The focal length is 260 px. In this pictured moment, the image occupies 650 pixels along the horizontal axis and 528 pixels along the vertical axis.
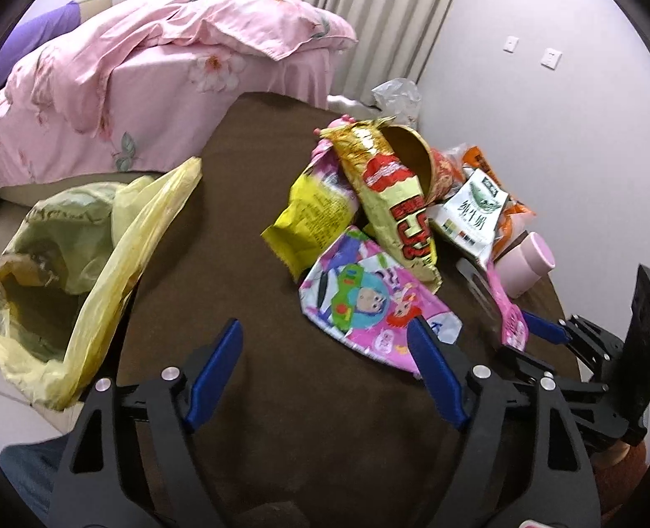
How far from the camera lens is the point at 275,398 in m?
0.123

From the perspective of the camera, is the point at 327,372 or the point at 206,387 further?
the point at 327,372

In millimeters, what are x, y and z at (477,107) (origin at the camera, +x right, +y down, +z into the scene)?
(758, -766, 927)

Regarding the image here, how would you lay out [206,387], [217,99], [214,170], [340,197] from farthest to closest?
1. [217,99]
2. [214,170]
3. [340,197]
4. [206,387]

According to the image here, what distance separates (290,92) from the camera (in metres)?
0.358

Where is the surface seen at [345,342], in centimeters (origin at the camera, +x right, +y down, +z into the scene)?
(1.3, 4.8, 15.1)

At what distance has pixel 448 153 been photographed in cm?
26.4

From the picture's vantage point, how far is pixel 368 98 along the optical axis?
72.27 inches

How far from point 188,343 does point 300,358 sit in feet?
0.212

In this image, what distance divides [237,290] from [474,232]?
0.200m

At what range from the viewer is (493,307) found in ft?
0.565

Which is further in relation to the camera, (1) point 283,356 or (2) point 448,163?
(2) point 448,163

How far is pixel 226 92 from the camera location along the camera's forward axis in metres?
0.336

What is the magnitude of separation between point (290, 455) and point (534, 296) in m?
0.354

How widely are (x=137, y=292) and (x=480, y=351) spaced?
0.264 meters

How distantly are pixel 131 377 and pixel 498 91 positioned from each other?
1.369 metres

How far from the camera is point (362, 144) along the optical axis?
17.1cm

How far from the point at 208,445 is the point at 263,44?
16.52 inches

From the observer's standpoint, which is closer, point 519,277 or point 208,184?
point 208,184

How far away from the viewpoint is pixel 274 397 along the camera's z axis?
0.405 ft

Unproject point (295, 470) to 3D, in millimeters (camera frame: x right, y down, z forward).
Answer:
(-15, 109, 102)

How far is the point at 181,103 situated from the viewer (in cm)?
34.2

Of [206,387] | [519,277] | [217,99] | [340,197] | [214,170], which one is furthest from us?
[217,99]
